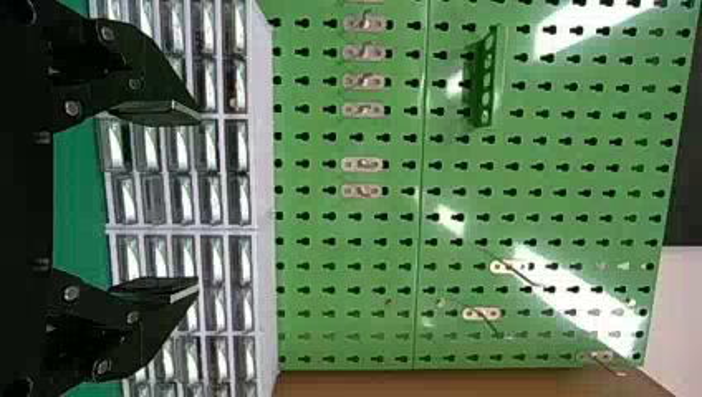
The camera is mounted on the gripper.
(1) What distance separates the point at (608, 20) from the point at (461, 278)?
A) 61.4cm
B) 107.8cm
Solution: A) 61.4cm
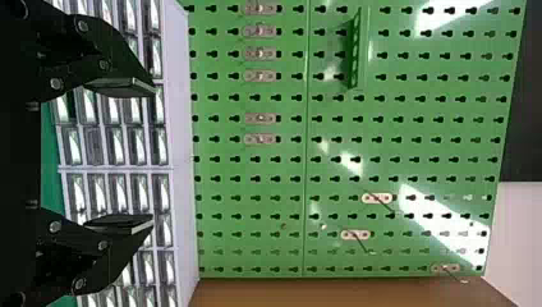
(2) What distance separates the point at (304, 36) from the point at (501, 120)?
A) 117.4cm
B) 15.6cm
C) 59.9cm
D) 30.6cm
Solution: C) 59.9cm
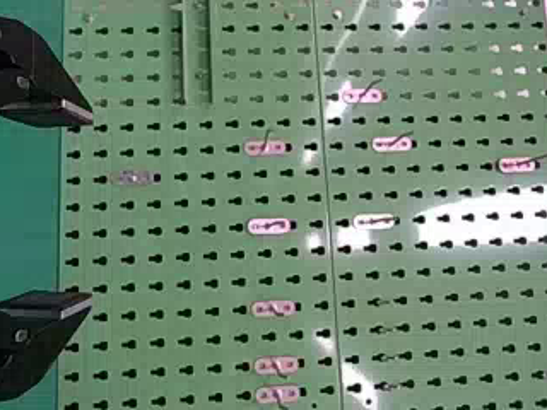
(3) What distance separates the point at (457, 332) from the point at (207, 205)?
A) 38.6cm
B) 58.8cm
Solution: B) 58.8cm
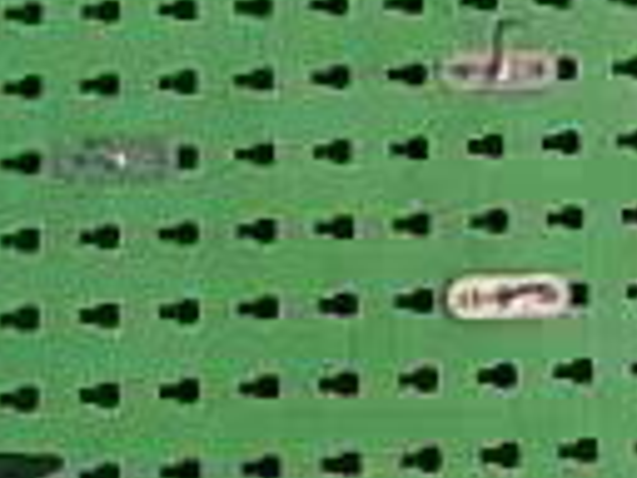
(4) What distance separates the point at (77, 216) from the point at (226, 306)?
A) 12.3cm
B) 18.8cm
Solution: A) 12.3cm
